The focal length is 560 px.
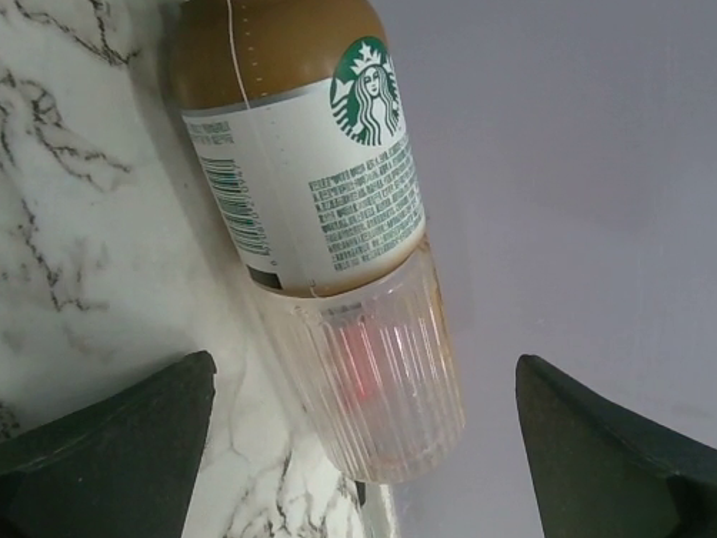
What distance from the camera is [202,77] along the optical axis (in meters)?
0.119

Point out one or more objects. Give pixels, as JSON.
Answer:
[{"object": "clear ribbed cup", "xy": [384, 374]}]

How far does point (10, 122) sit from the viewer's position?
11.0 centimetres

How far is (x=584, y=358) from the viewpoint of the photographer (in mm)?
199

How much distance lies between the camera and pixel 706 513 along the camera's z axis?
0.057 meters

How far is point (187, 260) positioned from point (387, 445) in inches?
3.19

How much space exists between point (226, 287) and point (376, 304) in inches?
1.76

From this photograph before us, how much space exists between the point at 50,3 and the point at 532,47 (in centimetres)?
12.7

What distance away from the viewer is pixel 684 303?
0.572ft

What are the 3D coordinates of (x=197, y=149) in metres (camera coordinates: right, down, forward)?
(-0.037, -0.028, 0.134)

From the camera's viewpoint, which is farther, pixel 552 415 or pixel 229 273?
pixel 229 273

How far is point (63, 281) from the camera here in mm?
120

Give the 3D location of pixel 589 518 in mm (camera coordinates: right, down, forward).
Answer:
(40, 43, 92)

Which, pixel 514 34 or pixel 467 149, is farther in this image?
pixel 467 149

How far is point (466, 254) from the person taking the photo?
0.206m

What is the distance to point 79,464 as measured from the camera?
8.6cm

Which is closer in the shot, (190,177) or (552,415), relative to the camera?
(552,415)

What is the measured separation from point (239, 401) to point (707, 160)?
155 mm
